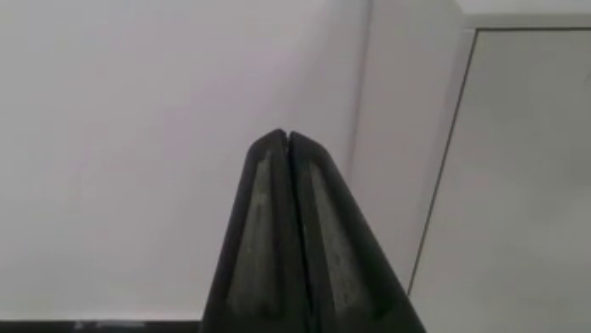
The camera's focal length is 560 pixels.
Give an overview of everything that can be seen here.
Two dark, tapered gripper fingers point upward and meet near the middle of the view. Behind them are plain pale surfaces, with a thin dark slanted line bordering a flat panel on the right. A dark strip runs along the bottom left.
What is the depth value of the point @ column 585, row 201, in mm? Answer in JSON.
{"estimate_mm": 366}
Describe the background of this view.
The background is made up of plain, pale whitish-grey surfaces.
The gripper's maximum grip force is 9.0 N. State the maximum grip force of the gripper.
The gripper's maximum grip force is 9.0 N.
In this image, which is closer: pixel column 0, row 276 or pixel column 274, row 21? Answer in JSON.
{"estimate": "pixel column 274, row 21"}
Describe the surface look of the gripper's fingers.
They are black with duller grey, slightly scuffed-looking panels along their faces.
